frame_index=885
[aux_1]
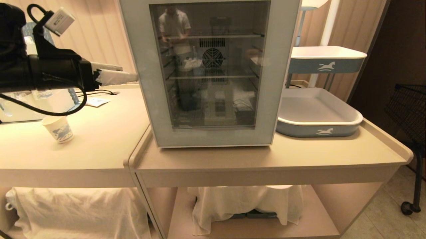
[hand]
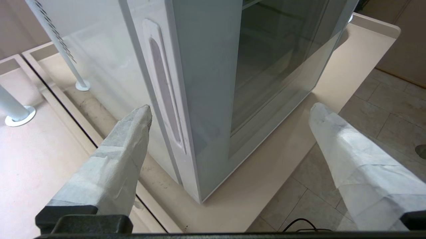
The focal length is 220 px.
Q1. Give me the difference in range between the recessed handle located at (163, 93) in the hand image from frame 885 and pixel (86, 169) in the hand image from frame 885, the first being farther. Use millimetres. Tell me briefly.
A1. About 76 millimeters.

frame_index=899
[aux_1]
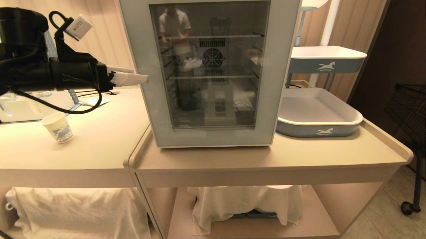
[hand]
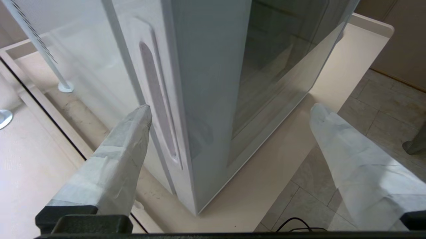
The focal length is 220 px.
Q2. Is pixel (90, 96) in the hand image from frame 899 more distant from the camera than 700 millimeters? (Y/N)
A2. N

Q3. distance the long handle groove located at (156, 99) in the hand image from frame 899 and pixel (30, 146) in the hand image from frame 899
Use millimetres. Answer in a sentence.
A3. That's roughly 415 millimeters.

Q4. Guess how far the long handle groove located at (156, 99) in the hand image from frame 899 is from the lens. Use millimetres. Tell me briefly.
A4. Roughly 141 millimeters.

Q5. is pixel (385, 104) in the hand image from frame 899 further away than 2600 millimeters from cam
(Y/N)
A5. N

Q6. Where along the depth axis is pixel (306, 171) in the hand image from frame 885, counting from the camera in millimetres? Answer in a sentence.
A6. The depth is 1369 millimeters.

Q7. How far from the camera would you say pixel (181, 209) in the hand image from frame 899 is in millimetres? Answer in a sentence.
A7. It's roughly 349 millimeters from the lens.

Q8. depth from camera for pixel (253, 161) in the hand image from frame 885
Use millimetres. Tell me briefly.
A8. Depth: 418 millimeters.

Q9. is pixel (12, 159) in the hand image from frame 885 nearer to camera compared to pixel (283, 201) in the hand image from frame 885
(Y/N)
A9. Y

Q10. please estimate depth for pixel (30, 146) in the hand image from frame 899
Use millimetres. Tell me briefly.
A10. Depth: 408 millimeters.

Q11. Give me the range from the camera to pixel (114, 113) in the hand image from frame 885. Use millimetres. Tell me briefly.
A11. About 445 millimeters.

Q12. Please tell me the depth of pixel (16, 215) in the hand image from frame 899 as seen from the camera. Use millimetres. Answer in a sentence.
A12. The camera is 333 millimeters from pixel (16, 215) in the hand image from frame 899.

